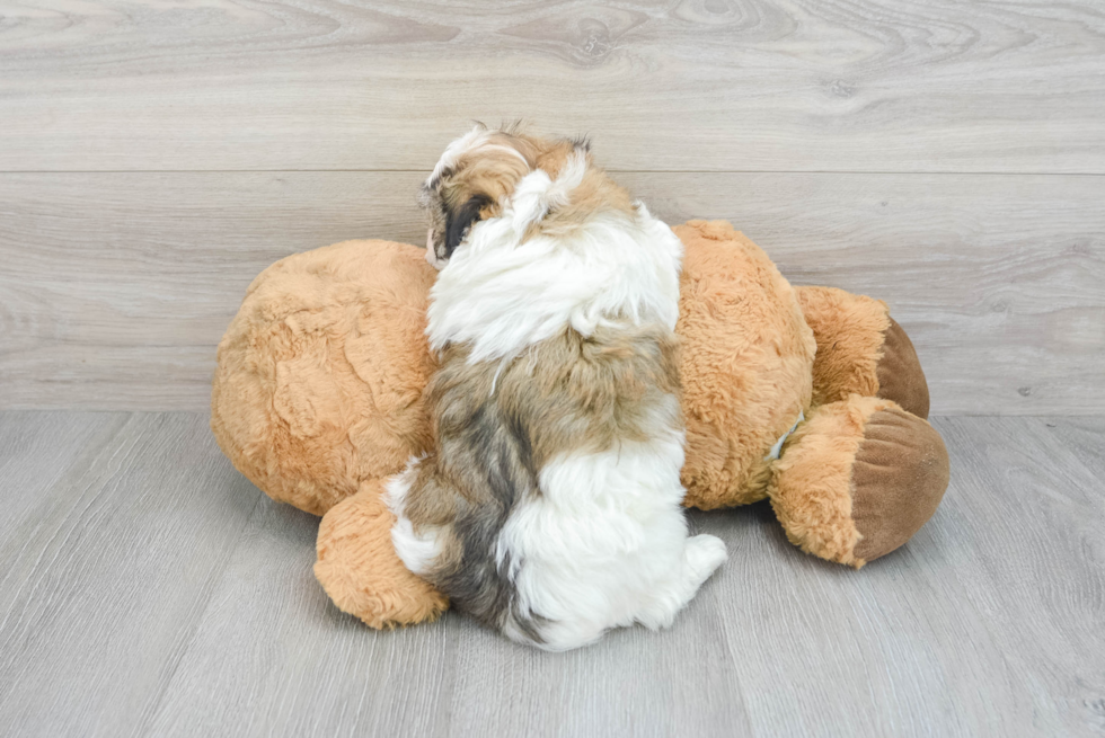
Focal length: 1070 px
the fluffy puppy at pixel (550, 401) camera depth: 0.587 m
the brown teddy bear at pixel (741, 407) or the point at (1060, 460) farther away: the point at (1060, 460)
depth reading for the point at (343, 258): 0.694 m
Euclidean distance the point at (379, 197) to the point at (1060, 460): 0.543 m
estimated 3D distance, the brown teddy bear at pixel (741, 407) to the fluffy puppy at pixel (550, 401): 0.143 m
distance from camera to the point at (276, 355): 0.665 m
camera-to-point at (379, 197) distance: 0.777 m
